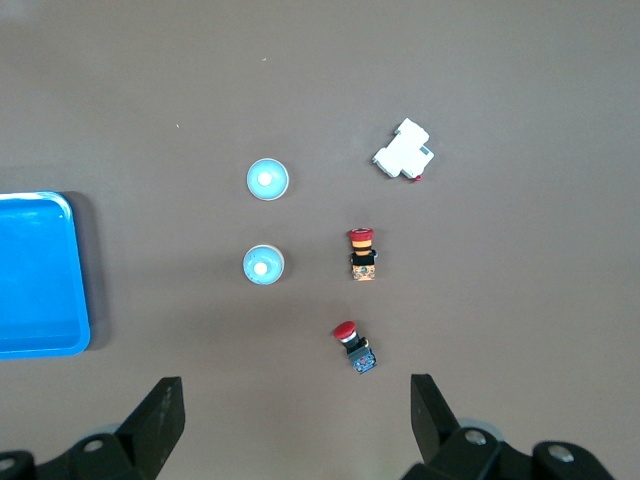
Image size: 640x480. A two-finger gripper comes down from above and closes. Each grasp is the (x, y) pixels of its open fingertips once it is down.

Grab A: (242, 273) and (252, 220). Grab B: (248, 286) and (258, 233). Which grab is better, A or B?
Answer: B

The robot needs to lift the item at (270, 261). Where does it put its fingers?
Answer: [[246, 246], [285, 279]]

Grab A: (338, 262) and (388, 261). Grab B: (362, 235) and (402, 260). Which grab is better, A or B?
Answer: A

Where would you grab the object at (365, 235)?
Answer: [[346, 254], [380, 251]]

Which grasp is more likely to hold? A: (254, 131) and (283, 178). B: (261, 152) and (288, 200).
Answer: B

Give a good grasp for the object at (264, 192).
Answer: [[266, 206], [272, 153]]

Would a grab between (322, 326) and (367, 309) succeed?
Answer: No

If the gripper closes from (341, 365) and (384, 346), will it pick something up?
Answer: Yes

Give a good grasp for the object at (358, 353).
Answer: [[341, 353], [371, 334]]

